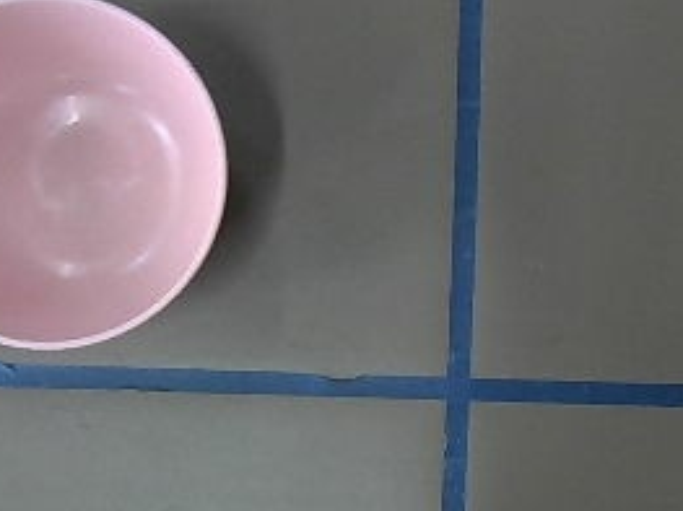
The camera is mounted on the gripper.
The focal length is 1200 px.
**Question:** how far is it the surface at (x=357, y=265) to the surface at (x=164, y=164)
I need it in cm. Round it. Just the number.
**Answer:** 9

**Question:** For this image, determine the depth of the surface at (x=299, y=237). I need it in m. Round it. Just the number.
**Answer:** 0.52

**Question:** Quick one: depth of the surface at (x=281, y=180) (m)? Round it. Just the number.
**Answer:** 0.52

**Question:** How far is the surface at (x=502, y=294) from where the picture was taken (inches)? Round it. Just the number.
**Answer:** 20

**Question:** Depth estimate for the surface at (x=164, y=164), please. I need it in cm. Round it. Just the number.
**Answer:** 51

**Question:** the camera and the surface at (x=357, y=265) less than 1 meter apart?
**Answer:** yes

